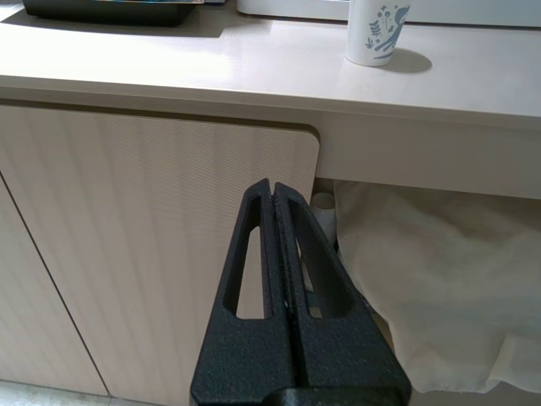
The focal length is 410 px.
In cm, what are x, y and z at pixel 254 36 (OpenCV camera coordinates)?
(-2.1, -21.3, 52.8)

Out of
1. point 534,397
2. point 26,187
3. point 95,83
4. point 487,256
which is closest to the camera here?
point 95,83

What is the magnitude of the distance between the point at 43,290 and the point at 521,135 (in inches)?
28.89

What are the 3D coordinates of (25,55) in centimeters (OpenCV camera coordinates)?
(-28.5, -17.2, 45.5)

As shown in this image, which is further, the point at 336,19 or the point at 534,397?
the point at 534,397

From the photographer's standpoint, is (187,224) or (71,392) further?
(71,392)

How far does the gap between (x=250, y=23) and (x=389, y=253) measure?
1.441 ft

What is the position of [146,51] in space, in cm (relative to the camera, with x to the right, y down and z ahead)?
(-14.8, -18.0, 47.9)

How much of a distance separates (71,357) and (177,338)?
300 millimetres

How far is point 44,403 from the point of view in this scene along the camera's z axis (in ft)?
3.253

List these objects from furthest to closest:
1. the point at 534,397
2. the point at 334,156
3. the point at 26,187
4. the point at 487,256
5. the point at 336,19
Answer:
the point at 534,397, the point at 487,256, the point at 336,19, the point at 26,187, the point at 334,156

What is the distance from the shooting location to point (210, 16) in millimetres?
582

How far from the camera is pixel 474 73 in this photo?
48.0 cm

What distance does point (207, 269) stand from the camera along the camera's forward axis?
602 millimetres

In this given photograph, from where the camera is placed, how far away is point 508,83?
18.28 inches

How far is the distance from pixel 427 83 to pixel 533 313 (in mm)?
516

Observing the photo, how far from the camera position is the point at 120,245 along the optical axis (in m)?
0.583

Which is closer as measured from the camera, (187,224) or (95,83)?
(95,83)

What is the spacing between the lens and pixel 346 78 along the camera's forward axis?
450 millimetres

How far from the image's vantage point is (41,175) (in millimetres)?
504

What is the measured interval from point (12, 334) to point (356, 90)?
0.838 m

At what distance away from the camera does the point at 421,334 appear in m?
0.749

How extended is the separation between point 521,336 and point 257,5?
716 millimetres
